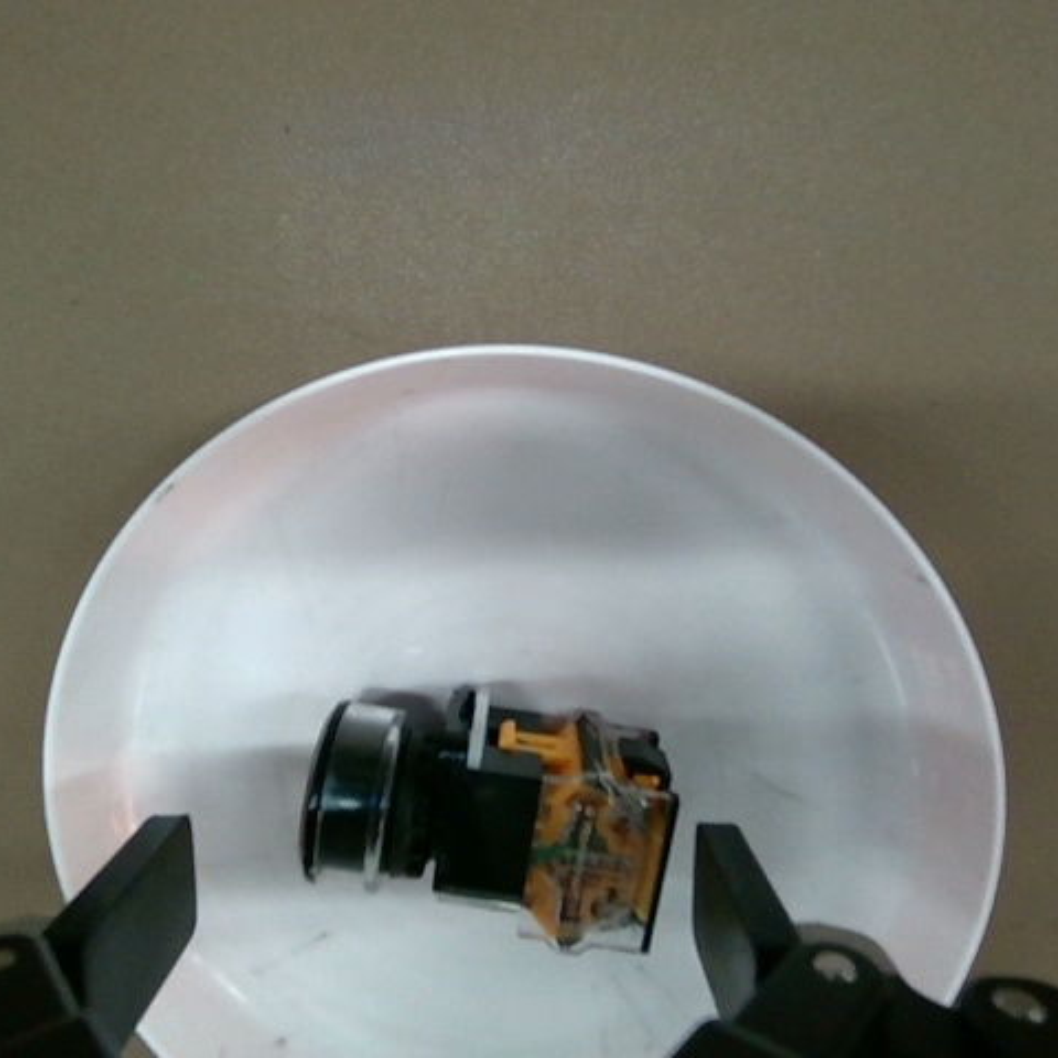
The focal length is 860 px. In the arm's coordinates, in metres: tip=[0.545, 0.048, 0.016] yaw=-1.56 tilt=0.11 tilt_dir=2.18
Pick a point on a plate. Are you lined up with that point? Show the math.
Plate: pixel (554, 527)
Going straight down, the gripper lands at: (451, 843)
Gap right in the image ≈ 0.020 m
Gap up in the image ≈ 0.059 m
Image right, in the arm's axes = (cos(yaw), sin(yaw)) = (cos(-1.56), sin(-1.56)) = (0.011, -1.000)
Image up, in the arm's axes = (-sin(yaw), cos(yaw)) = (1.000, 0.011)
Move = gap right × image right + gap up × image up = 0.020 × (0.011, -1.000) + 0.059 × (1.000, 0.011) = (0.059, -0.019) m
Goal = tip + move = (0.545, 0.048) + (0.059, -0.019) = (0.604, 0.029) m
Length of the move = √(0.059² + (-0.019)²) = 0.062 m
Lined up (within 0.02 m)? 0.062 ≥ 0.02, so no
